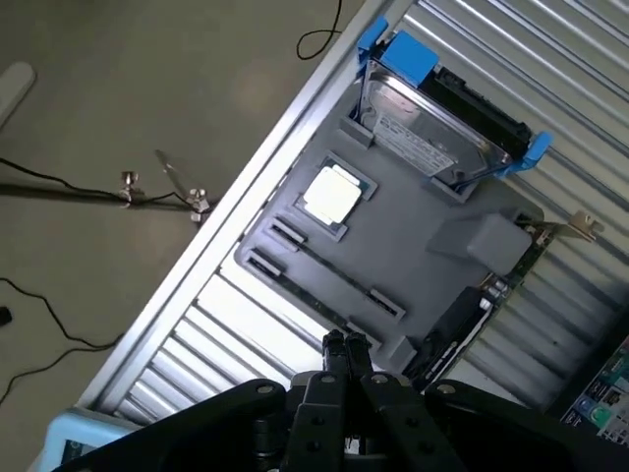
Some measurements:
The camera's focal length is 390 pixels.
Question: On the image's horizontal axis, does the silver hard drive fall left or right of the ram? Return JSON.
Answer: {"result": "right"}

Question: Depth check: is the ram closer to or farther from the camera than the silver hard drive is? Answer closer or farther. Return JSON.
Answer: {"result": "farther"}

Question: which direction in depth does the silver hard drive travel to get to the square silver processor: farther from the camera or closer to it? Return JSON.
Answer: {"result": "farther"}

Question: Measured from the camera's view, what's the offset of the white label at column 408, row 138 from the ram at column 334, row 267 in left/right, up/down and forward/back? Answer in millimeters. Use signs: + is left and up and forward. Return JSON.
Answer: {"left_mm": -48, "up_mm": 98, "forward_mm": -84}

Question: Robot gripper fingers open to 22 mm: is the square silver processor narrow enough to fit between them? Return JSON.
Answer: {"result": false}

Question: From the ram, is the silver hard drive down or up in the frame? Return JSON.
Answer: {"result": "up"}

Question: To put the square silver processor where the silver hard drive is, should it go right or left in the photo? Return JSON.
Answer: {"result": "right"}

Question: In the image, is the square silver processor down or up with respect to the ram? Return JSON.
Answer: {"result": "up"}

